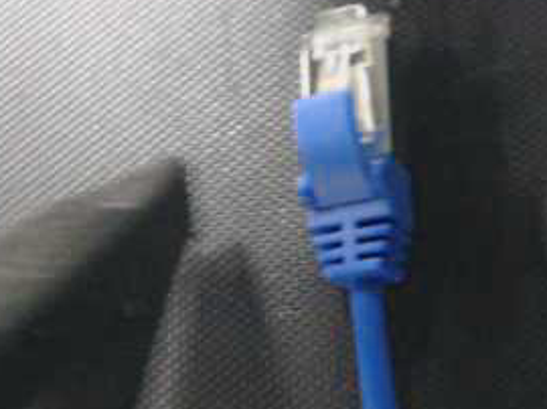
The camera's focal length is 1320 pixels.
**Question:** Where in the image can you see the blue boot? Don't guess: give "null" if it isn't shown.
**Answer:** (351, 193)

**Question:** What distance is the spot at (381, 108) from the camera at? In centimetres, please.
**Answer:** About 15.6cm

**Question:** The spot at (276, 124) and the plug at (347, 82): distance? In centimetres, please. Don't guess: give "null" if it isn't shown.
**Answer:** About 1.7cm

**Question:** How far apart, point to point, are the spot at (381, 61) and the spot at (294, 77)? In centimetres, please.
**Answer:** About 1.7cm

